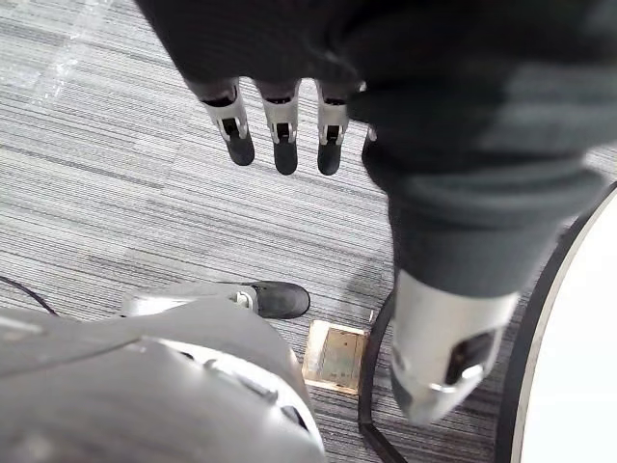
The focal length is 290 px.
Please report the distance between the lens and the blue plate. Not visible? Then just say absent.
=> absent
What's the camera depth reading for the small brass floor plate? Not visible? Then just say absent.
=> 52 cm
